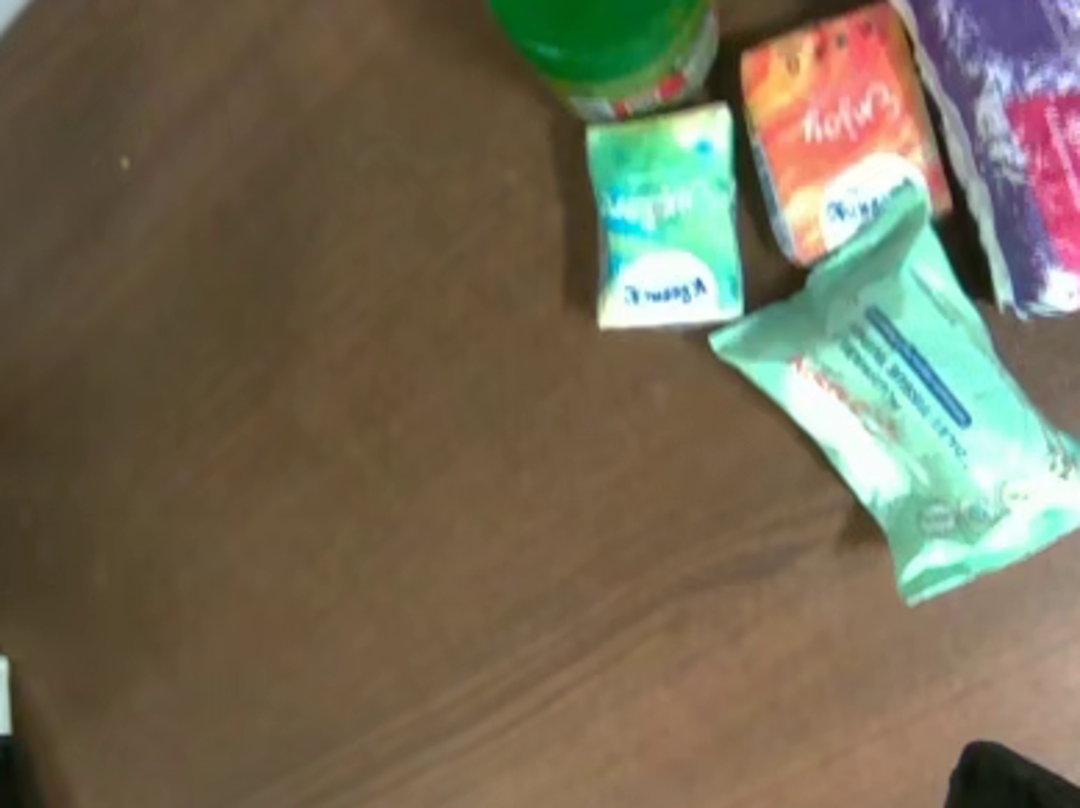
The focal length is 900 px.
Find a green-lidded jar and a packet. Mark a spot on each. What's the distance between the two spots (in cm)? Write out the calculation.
Green-lidded jar: at (612, 23), depth ≈ 26.9 cm
Packet: at (870, 356), depth ≈ 29.3 cm
Offset across the image ≈ 13.1 cm
Depth offset = 29.3 - 26.9 = 2.4 cm
Distance = √(offset across the image² + depth offset²) = √(13.1² + 2.4²) = 13.3 cm
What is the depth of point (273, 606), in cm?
42.3
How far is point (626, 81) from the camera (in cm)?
29.5
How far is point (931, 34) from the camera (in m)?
0.28
